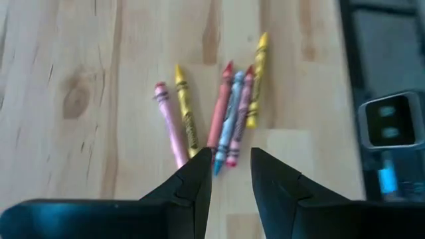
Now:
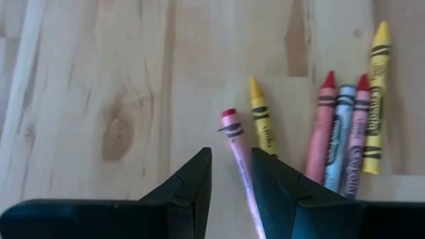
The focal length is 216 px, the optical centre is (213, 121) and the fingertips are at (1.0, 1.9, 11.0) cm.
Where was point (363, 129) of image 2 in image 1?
[247, 97]
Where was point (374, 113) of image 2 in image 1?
[255, 88]
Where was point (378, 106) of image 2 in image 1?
[258, 84]
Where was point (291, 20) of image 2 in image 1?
[207, 25]
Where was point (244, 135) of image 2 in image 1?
[170, 99]
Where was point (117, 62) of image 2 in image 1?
[76, 46]
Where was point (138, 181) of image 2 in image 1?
[92, 134]
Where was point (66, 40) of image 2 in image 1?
[31, 27]
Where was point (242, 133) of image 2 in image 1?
[168, 98]
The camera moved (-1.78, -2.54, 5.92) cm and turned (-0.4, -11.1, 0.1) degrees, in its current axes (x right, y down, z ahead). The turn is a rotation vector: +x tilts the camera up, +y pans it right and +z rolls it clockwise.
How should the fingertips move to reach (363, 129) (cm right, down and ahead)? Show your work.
Same point in image 1: (247, 97)
Lens distortion: small
With the camera's turn undone = (247, 97) rotated by (0.4, 11.1, -0.1) degrees = (292, 94)
Disparity in x = 292 − 363 = -71 px
Pixels from centre = 292 − 213 = 79 px
Depth = (focal length × move right − pixels from centre × move ahead) ÷ disparity = (216 × (-1.78) − 79 × 5.92) ÷ (-71) = (-384.48 − 467.68) ÷ (-71) = -852.16 ÷ (-71) = 12.0 cm
Right of the camera = (x − centre x) × depth ÷ focal length = (363 − 213) × 12.0 ÷ 216 = 8.3 cm
Down from the camera = (y − centre y) × depth ÷ focal length = (129 − 121) × 12.0 ÷ 216 = 0.4 cm
Offset = (right, down, depth) − fingertips = (8.3, 0.4, 12.0) − (1.0, 1.9, 11.0) = (7.3, -1.5, 1.0) cm
Would closing now pinch that exact spot? no
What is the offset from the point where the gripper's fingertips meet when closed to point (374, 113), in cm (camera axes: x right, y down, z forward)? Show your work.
Same point in image 1: (255, 88)
Lens distortion: small
With the camera's turn undone = (255, 88) rotated by (0.4, 11.1, -0.1) degrees = (301, 84)
Disparity in x = 301 − 374 = -73 px
Pixels from centre = 301 − 213 = 88 px
Depth = (focal length × move right − pixels from centre × move ahead) ÷ disparity = (216 × (-1.78) − 88 × 5.92) ÷ (-73) = (-384.48 − 520.96) ÷ (-73) = -905.44 ÷ (-73) = 12.4 cm
Right of the camera = (x − centre x) × depth ÷ focal length = (374 − 213) × 12.4 ÷ 216 = 9.2 cm
Down from the camera = (y − centre y) × depth ÷ focal length = (113 − 121) × 12.4 ÷ 216 = -0.5 cm
Offset = (right, down, depth) − fingertips = (9.2, -0.5, 12.4) − (1.0, 1.9, 11.0) = (8.2, -2.4, 1.4) cm
Would closing now pinch that exact spot? no
